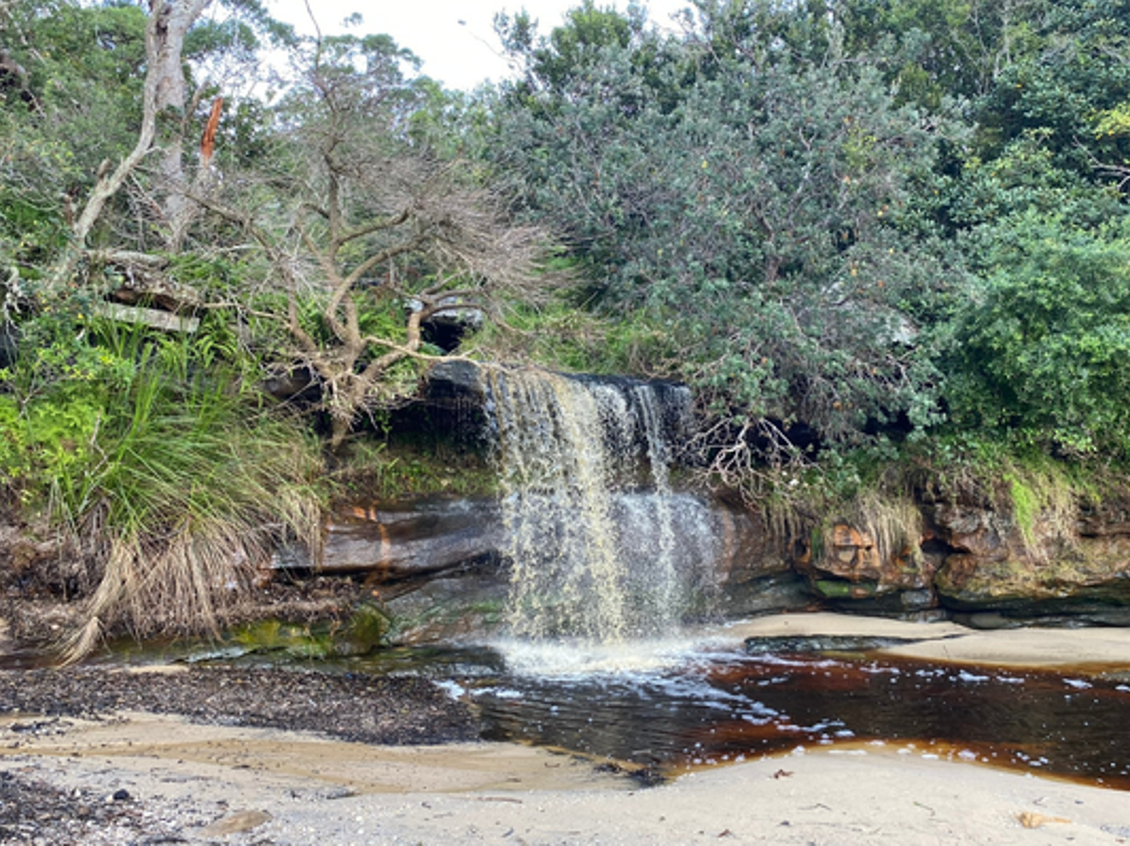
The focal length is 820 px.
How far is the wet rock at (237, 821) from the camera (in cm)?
344.1
